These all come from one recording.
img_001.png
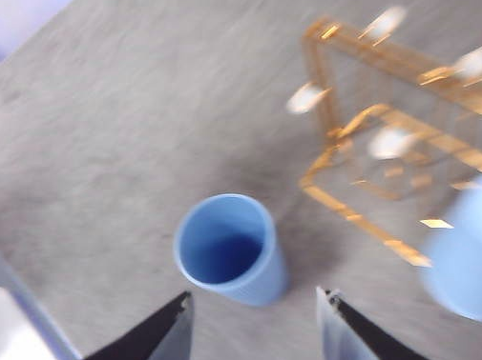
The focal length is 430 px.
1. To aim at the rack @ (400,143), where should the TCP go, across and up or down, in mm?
right: 95, up: 13
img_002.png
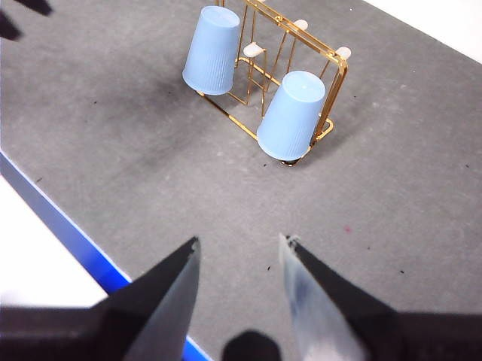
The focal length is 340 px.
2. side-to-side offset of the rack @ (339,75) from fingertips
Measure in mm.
right: 118
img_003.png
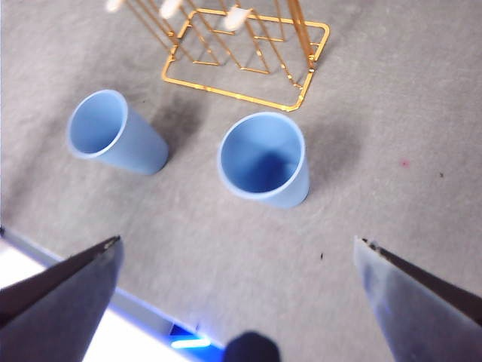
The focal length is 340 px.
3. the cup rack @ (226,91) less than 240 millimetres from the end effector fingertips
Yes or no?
no
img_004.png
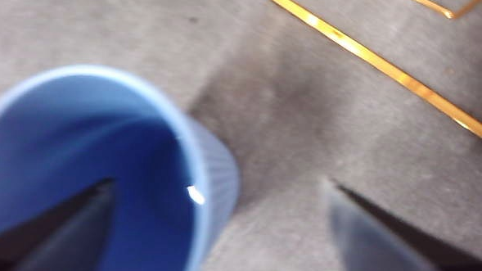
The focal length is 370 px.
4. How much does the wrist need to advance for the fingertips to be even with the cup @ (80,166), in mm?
23
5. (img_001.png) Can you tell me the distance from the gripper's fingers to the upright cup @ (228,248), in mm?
285
